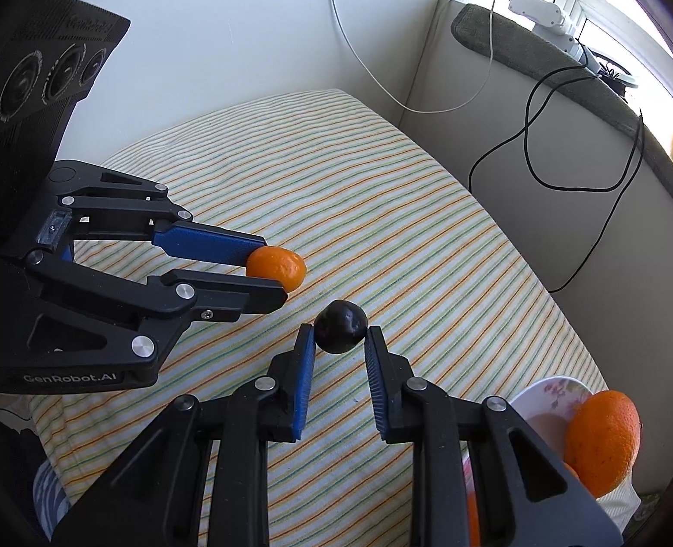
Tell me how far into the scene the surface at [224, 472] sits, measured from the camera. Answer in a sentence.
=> That's 4.3cm.
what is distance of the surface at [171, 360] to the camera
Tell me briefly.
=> 12.6cm from the camera.
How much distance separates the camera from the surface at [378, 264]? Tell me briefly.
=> Looks like 17.5cm.
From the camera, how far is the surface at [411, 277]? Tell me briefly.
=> Maybe 17.3cm.
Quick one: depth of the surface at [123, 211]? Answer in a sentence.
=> The depth is 9.0cm.
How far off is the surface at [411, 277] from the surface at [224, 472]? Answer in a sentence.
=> I'd say 15.6cm.
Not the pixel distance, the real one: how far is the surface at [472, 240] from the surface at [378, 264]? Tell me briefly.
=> ~8.8cm
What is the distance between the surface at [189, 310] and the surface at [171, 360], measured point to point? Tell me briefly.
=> Straight line: 7.2cm.
